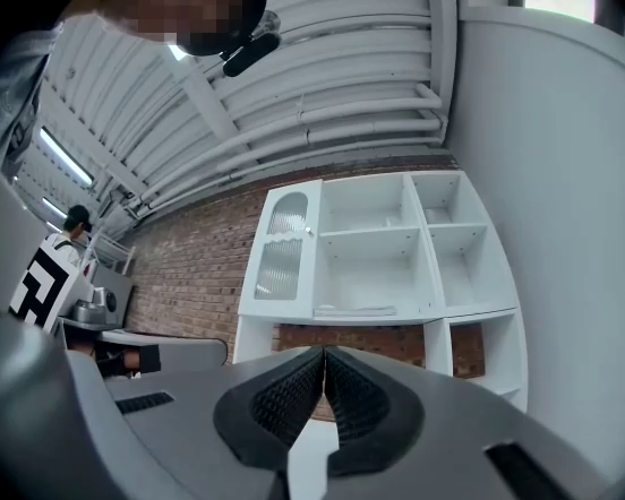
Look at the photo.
Checking: how far is the spot at pixel (420, 210) from the red brick wall at (190, 272) in centimetres? Just the number. Answer: 165
I need to know which is nearer the camera, the spot at pixel (187, 234) or the red brick wall at (190, 272). Answer: red brick wall at (190, 272)
Is the spot at pixel (420, 210) less than 40 cm away from where the picture was taken? Return a boolean. Answer: false
What distance separates the spot at pixel (439, 172) from the camera in centimetres? Just the number. Answer: 66
Camera-to-spot at pixel (354, 303) range in centimetres? Just the number. Answer: 74
Need depth of the spot at pixel (206, 310) from the camera. Answer in centimetres. Just the number. Answer: 105
Determine whether the spot at pixel (207, 179) is located at a distance greater than 320 cm from the camera. Return a boolean. Answer: false
